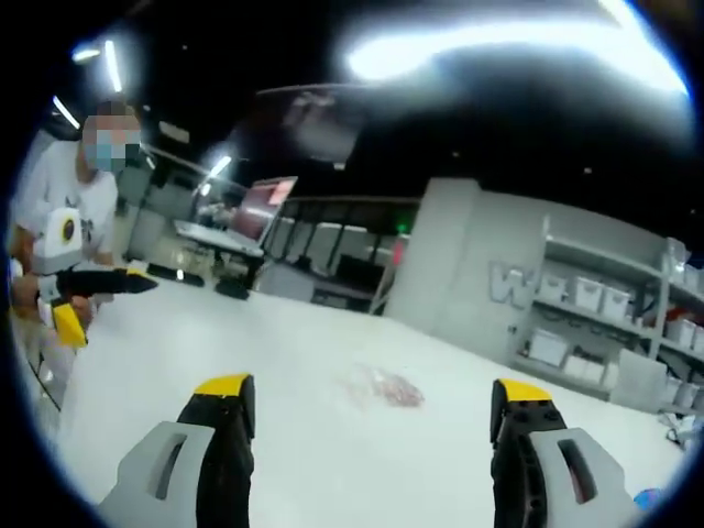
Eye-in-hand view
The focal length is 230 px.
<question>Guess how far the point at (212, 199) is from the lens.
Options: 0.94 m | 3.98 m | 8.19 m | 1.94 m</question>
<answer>3.98 m</answer>
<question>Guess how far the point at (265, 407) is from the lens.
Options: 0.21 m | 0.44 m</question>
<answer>0.21 m</answer>
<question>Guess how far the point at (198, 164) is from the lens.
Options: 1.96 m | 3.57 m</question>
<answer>3.57 m</answer>
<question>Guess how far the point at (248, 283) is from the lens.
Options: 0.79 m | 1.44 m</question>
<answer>0.79 m</answer>
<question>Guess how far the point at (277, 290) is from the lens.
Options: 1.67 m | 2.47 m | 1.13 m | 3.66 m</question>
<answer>2.47 m</answer>
